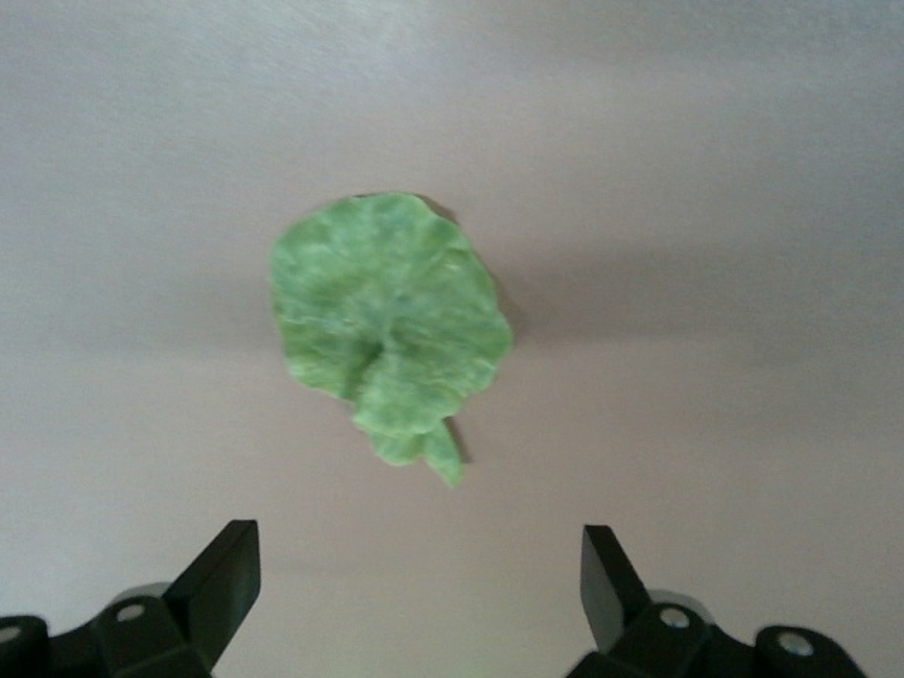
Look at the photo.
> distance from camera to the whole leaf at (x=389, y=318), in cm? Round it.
24cm
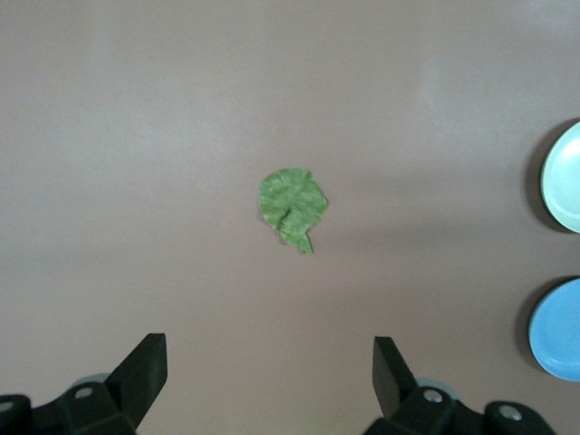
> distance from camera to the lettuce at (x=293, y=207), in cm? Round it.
58cm
